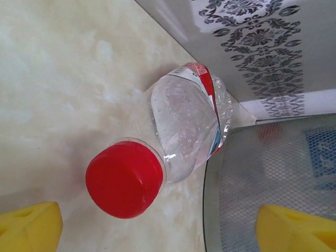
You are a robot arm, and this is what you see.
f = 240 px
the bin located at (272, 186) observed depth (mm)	234
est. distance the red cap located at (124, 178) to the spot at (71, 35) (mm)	80
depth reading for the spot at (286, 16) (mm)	208
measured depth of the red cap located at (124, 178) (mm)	99
